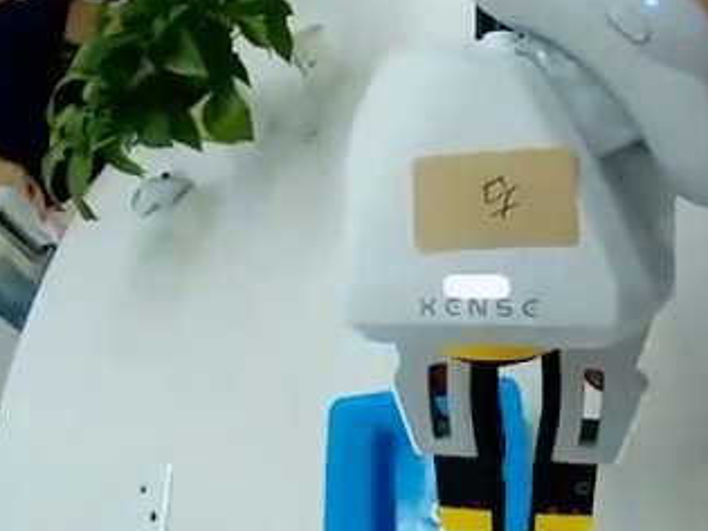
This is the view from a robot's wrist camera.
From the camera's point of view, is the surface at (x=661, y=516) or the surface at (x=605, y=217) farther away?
The surface at (x=661, y=516)
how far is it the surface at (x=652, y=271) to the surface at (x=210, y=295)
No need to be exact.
Approximately 20 inches
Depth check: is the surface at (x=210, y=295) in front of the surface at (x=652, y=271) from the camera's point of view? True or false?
False
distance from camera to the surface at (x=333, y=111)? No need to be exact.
Approximately 25 inches
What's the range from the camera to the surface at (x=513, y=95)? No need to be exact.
Approximately 3 inches
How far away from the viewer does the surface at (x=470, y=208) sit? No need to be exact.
Approximately 3 inches
